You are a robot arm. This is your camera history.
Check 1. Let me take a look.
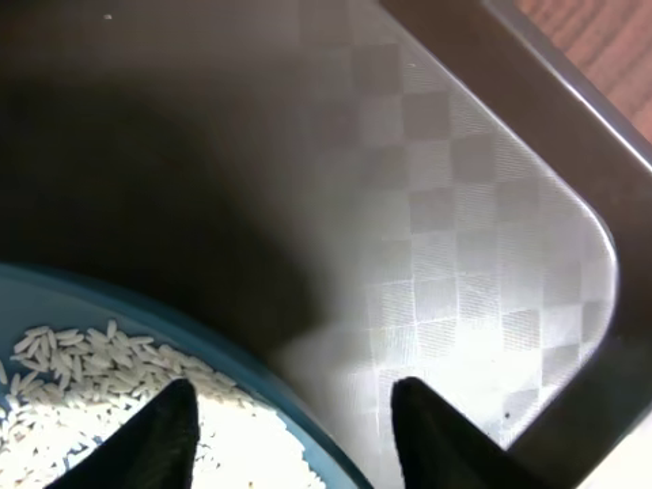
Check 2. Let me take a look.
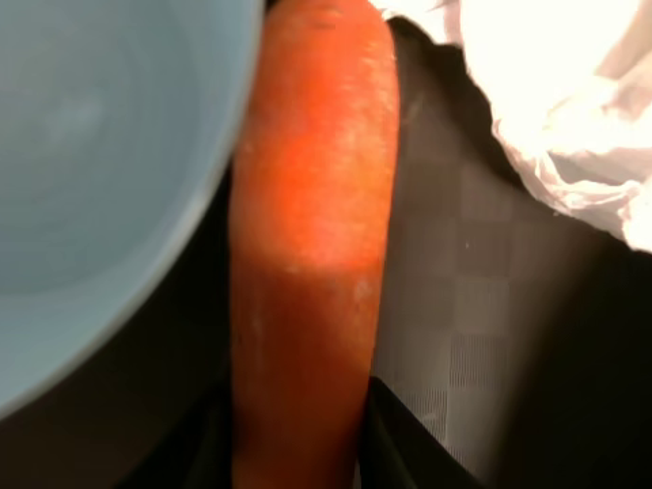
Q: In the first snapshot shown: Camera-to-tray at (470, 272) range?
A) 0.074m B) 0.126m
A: B
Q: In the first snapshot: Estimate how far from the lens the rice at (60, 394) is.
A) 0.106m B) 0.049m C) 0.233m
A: A
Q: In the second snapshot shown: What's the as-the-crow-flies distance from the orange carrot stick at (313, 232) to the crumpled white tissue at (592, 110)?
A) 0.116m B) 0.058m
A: B
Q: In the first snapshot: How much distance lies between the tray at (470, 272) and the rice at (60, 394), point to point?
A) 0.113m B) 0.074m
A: A
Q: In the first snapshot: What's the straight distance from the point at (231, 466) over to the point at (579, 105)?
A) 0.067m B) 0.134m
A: B
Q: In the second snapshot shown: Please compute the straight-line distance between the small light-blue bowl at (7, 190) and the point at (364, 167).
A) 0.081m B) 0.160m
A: A
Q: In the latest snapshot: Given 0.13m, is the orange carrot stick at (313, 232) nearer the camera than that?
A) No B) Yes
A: B
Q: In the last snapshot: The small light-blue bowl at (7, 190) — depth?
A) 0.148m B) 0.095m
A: B
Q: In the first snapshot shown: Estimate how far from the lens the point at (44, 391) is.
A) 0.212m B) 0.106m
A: B
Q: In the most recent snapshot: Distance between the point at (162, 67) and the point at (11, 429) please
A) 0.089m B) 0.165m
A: A
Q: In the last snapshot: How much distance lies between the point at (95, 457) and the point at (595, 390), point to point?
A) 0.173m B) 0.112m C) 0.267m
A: B
